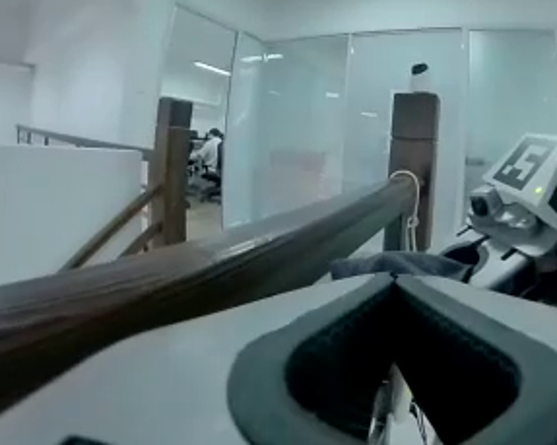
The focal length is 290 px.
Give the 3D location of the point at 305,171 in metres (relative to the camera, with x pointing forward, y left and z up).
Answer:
(3.270, -0.285, 0.549)

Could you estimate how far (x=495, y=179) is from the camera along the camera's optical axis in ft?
0.623

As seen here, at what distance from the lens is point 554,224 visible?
0.135 meters

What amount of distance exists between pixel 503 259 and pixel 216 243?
221 millimetres

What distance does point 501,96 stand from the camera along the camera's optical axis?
1818 millimetres

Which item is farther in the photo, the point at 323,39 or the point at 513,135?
the point at 323,39

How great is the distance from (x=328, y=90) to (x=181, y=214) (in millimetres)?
2010

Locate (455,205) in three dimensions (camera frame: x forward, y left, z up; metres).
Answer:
(2.315, -1.542, 0.089)

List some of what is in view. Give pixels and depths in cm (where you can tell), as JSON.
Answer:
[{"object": "cloth", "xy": [400, 269]}, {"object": "handrail", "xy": [156, 294], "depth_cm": 18.1}]

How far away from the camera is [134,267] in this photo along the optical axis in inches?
8.14

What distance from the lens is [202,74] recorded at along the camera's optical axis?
9.897 feet

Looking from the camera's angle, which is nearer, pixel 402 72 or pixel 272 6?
pixel 402 72

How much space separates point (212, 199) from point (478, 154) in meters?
4.081

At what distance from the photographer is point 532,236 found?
0.512ft

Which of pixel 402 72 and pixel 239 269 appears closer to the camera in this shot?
pixel 239 269

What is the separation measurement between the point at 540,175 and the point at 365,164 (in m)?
2.784

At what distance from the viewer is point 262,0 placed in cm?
302.3

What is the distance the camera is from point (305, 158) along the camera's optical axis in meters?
3.233
